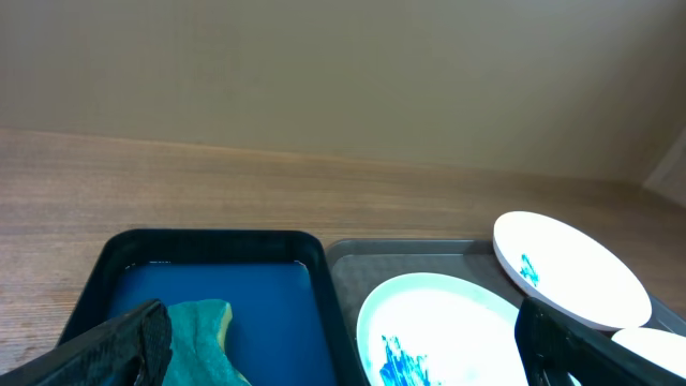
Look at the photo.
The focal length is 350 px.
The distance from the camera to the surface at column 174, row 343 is 0.235 meters.
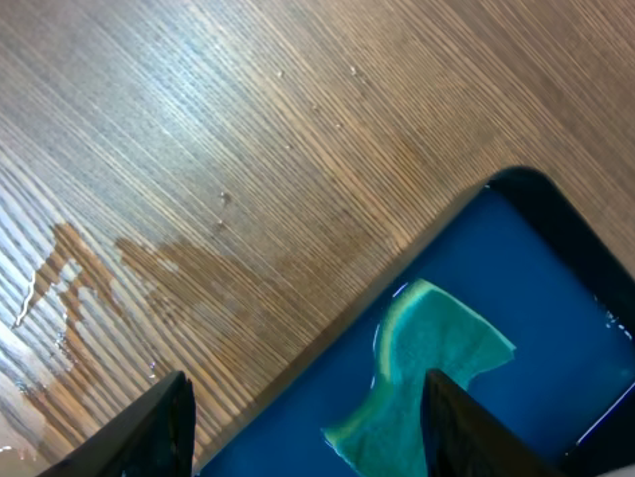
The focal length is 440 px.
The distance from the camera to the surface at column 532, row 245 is 0.275 meters.
